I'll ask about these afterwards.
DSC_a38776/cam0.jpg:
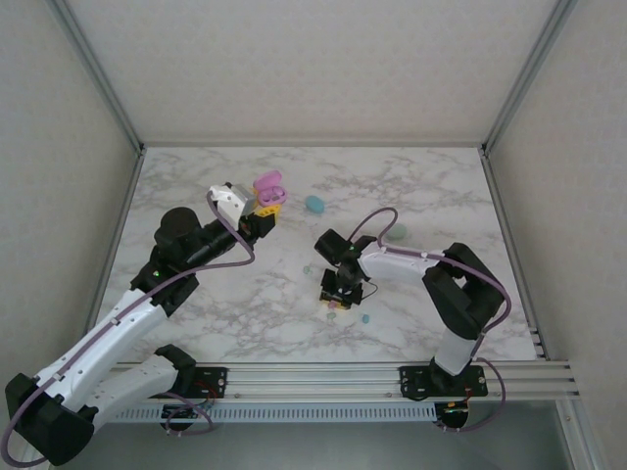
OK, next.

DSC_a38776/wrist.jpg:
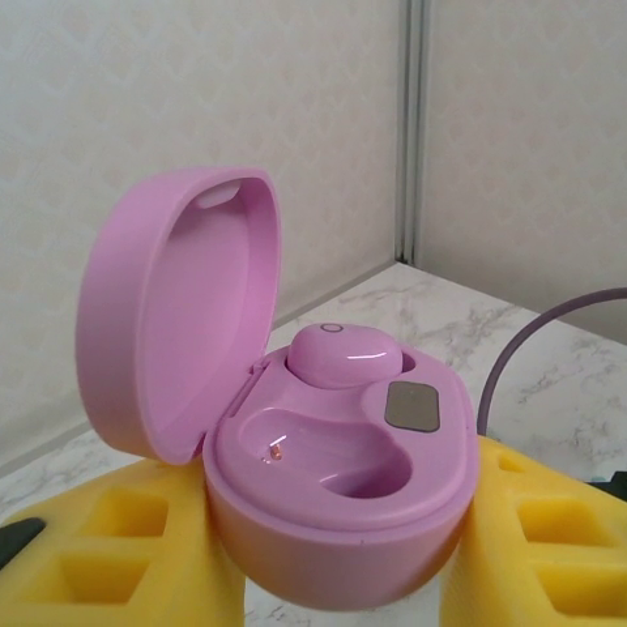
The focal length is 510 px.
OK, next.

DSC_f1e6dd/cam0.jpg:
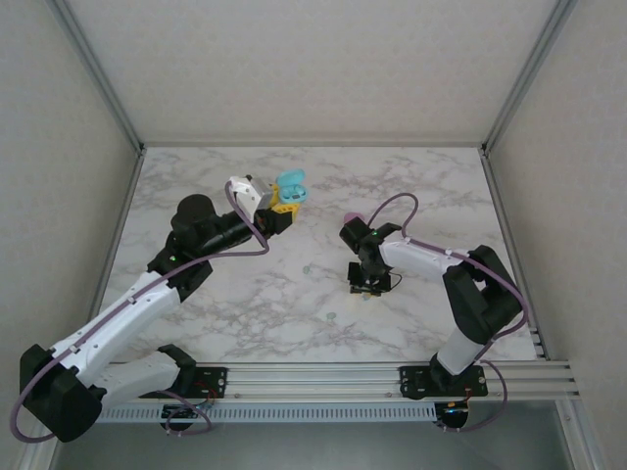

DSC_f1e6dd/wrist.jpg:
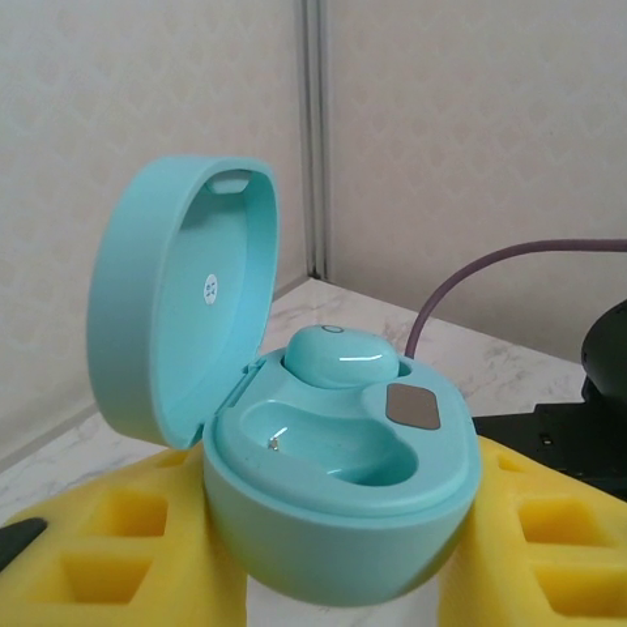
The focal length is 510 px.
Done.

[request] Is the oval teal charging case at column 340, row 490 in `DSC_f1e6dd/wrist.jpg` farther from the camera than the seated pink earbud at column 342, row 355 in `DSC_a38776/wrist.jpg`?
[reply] No
